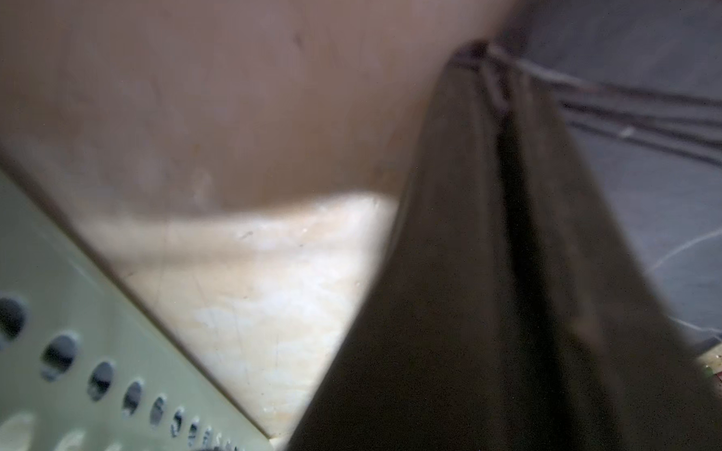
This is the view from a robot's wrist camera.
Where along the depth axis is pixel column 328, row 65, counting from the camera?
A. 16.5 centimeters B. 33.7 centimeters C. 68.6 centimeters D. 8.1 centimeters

D

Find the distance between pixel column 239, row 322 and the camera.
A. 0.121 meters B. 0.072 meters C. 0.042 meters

A

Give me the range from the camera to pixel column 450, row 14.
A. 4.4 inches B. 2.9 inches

B

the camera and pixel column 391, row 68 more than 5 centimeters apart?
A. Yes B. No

A

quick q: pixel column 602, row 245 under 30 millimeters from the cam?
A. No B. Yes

A

